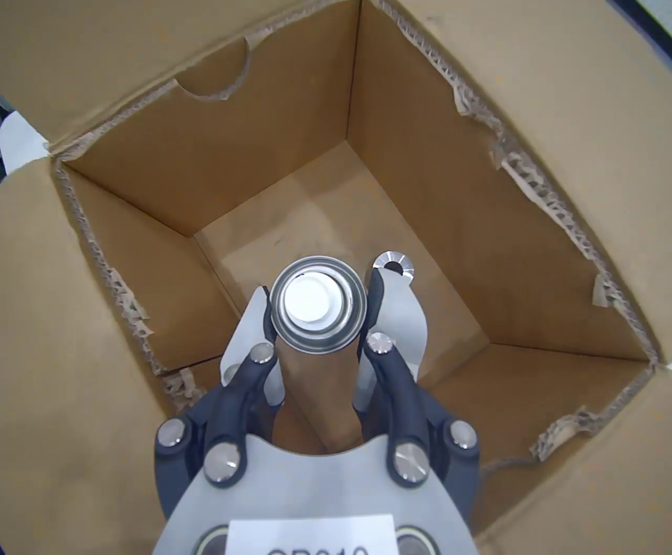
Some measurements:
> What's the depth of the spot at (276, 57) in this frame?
Looks like 16.3 centimeters.
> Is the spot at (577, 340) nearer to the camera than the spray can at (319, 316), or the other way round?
Looks like the spray can at (319, 316).
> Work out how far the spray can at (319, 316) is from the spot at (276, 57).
That's roughly 18.2 centimeters.
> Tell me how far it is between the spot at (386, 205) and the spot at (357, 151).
Best guess: 7.3 centimeters.
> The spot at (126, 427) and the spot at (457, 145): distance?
It comes to 24.3 centimeters.
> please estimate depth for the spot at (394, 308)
Somewhere near 9.4 centimeters.
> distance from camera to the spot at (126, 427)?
It's 11.3 centimeters away.
